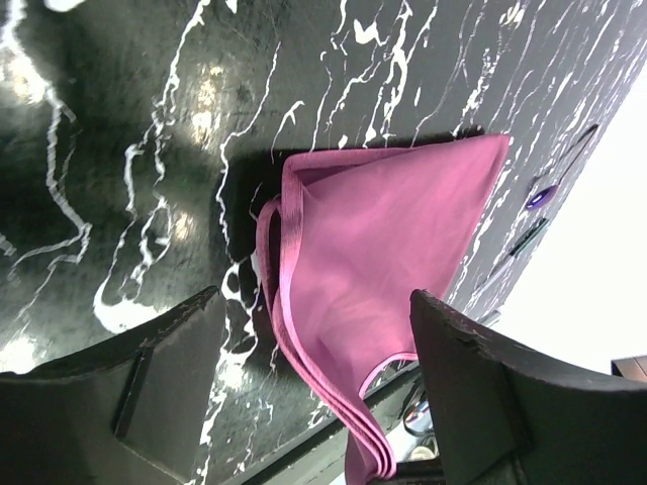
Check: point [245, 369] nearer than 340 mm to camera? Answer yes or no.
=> yes
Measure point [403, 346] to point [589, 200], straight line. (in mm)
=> approx. 583 mm
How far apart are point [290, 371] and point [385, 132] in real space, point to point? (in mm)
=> approx. 170 mm
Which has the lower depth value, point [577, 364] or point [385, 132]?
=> point [385, 132]
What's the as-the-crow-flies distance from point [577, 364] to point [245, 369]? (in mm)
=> approx. 811 mm
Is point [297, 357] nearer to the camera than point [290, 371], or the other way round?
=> point [297, 357]
